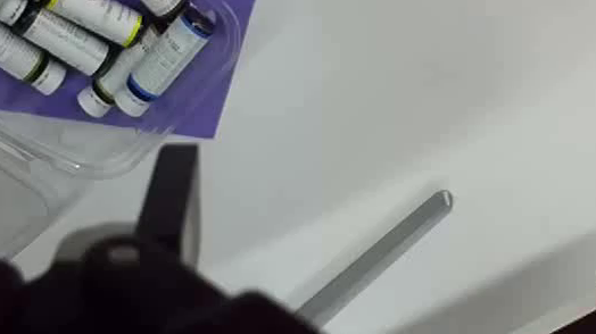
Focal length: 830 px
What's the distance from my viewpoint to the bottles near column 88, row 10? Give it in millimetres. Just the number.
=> 500
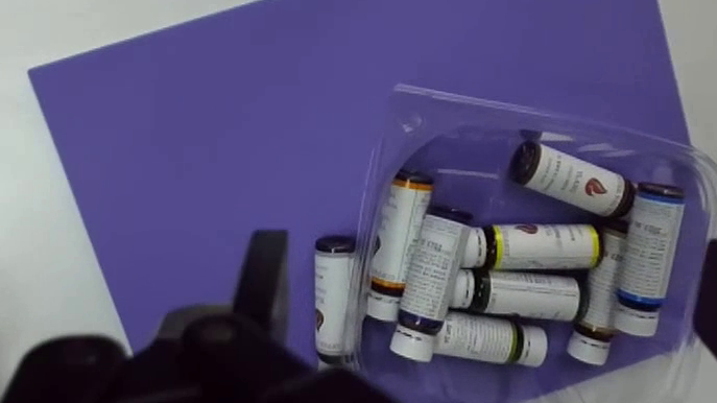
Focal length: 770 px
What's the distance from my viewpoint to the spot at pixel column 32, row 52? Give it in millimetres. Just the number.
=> 373
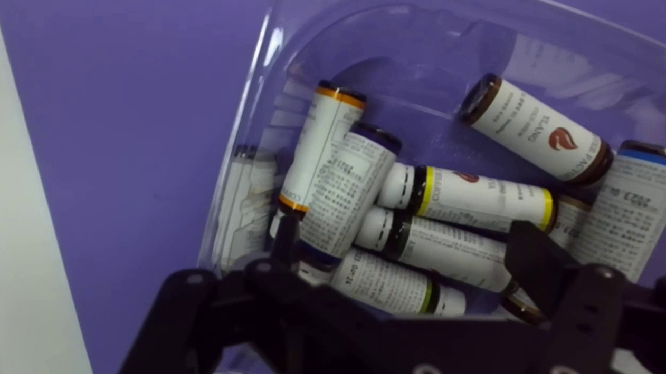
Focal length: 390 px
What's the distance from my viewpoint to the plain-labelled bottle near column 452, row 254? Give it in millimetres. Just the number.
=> 175
